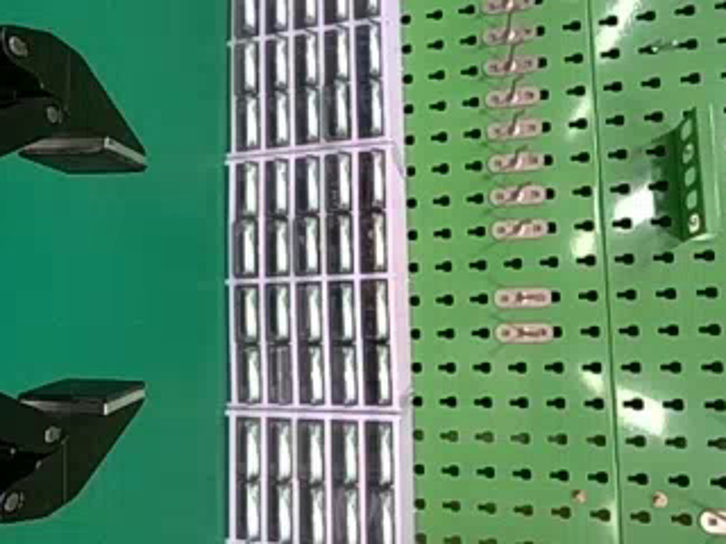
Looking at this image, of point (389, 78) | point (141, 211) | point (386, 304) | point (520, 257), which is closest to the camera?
point (141, 211)

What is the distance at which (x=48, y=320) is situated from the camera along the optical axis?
0.365m

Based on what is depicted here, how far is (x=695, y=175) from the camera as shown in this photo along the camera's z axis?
62.5 cm

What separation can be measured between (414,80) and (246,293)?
425 mm

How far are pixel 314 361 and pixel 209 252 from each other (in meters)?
0.187

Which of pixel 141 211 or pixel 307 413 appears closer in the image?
pixel 141 211

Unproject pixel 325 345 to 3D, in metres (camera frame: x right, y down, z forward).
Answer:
(-0.047, 0.091, 0.605)

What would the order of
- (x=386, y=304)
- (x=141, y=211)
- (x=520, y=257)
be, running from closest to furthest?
(x=141, y=211) < (x=386, y=304) < (x=520, y=257)

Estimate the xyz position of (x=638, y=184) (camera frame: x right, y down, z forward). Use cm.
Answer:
(38.5, -12.2, 68.9)

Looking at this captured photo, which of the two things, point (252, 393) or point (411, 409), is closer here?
point (252, 393)

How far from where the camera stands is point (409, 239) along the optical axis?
0.753 meters

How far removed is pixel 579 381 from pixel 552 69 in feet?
1.495

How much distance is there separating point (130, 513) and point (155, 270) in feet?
0.760

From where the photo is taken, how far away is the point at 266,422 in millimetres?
607

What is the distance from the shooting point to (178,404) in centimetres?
52.5

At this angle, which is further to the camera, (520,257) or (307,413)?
(520,257)

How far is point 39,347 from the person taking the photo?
35.5cm

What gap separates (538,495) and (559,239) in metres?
0.361

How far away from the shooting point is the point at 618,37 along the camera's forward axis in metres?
0.710

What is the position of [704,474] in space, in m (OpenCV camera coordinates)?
(0.447, 0.267, 0.641)

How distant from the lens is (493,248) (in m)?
0.723

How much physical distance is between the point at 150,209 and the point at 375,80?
1.039ft

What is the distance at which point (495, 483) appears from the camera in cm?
69.3
